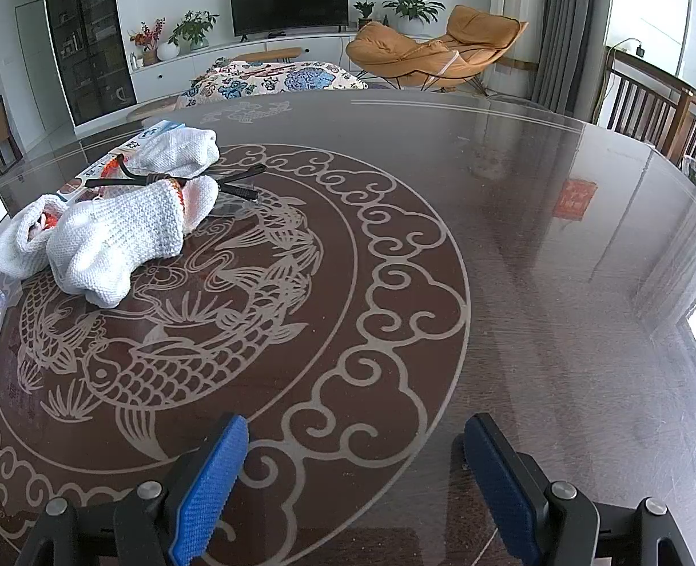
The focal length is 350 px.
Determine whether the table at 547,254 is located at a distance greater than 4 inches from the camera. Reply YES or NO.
YES
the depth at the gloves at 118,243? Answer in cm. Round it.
15
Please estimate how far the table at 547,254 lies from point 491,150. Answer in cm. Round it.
15
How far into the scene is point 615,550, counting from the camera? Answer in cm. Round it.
5
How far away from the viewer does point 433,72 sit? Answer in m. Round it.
1.37
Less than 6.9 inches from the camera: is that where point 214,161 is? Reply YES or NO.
NO
